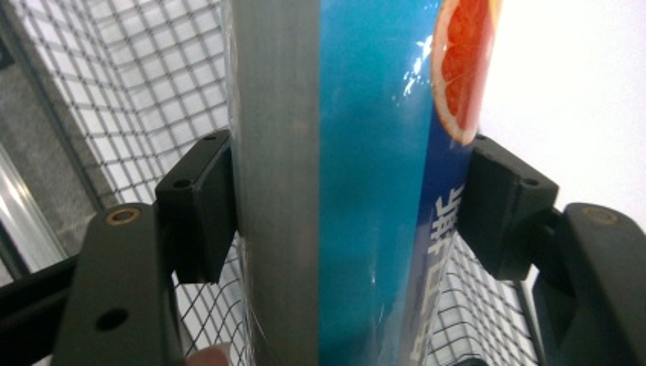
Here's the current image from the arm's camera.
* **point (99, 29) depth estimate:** 18.6 centimeters
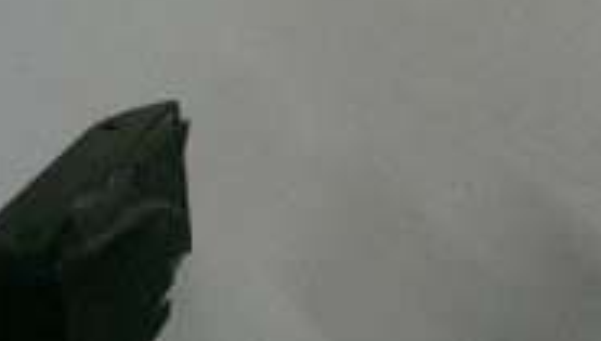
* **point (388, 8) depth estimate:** 14.8 centimeters
